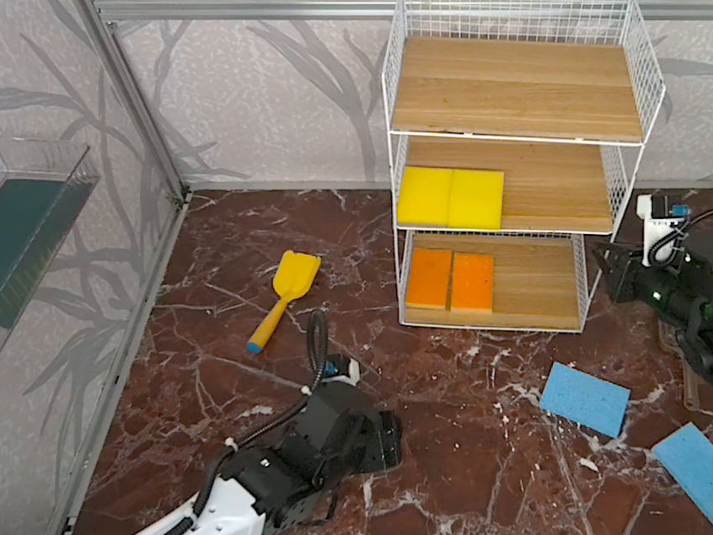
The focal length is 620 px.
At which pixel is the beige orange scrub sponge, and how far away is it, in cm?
(426, 283), 106.0 cm
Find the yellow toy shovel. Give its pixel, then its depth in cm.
(292, 278), 109.0 cm
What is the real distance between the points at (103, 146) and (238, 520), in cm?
73.9
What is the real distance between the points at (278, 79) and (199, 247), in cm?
34.1
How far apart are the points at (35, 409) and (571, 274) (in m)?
0.848
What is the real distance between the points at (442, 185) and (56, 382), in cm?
63.5
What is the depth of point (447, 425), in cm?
92.7
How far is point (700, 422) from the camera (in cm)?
92.4
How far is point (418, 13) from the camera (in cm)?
82.3
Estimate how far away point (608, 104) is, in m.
0.755
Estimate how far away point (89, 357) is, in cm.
99.4
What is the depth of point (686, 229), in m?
0.757
